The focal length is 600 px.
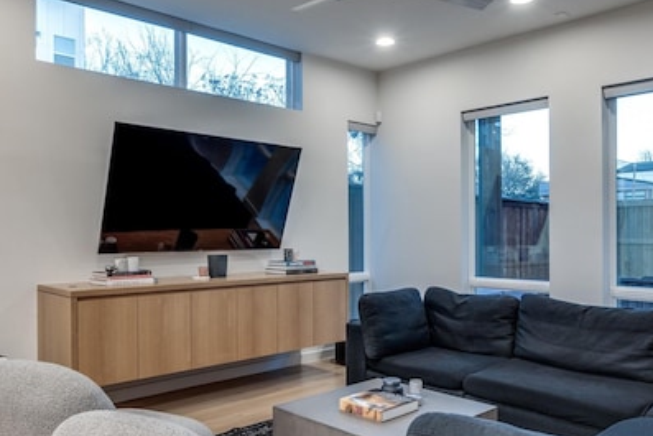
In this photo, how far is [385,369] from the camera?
12.6 feet

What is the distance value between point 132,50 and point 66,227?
54.7 inches

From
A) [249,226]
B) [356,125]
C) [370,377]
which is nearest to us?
[370,377]

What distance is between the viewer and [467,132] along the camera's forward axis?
5344 millimetres

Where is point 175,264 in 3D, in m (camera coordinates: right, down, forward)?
(-1.15, 0.35, 4.56)

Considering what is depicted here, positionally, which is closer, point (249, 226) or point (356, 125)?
point (249, 226)

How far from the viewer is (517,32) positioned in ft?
15.8

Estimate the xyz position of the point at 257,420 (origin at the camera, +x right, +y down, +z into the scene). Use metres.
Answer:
(-0.44, 1.30, 3.82)

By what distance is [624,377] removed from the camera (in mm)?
3257

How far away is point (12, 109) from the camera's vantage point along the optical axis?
3.80 meters

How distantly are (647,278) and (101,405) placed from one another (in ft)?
12.4

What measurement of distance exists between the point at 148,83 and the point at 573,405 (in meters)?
3.51

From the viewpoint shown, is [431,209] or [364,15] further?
[431,209]

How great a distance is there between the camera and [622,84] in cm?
430

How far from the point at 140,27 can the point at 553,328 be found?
3.57 m

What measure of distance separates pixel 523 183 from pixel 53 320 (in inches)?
146

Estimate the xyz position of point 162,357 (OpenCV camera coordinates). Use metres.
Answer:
(-1.07, 0.92, 3.91)

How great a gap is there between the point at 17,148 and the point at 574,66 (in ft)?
13.0

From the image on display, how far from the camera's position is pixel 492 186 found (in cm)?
523

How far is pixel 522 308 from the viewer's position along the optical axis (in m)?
3.88

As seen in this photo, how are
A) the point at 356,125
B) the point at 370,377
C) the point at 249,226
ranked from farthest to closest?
the point at 356,125 → the point at 249,226 → the point at 370,377

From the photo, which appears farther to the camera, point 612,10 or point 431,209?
point 431,209

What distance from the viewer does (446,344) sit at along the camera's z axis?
4127mm
